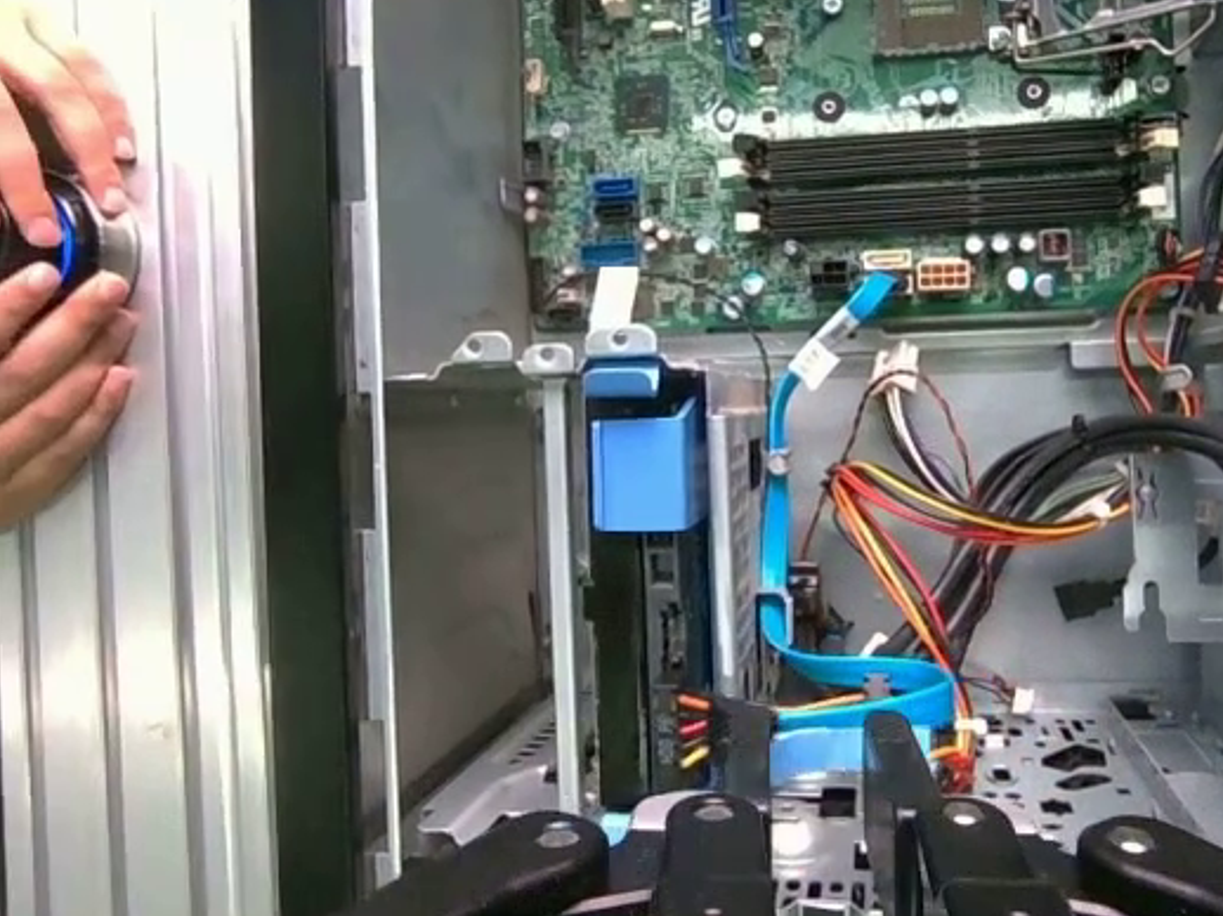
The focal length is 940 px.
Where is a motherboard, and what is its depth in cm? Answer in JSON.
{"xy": [940, 48], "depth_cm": 34.4}
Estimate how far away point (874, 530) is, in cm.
30.1
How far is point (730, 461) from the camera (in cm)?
23.1
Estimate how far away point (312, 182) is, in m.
0.21
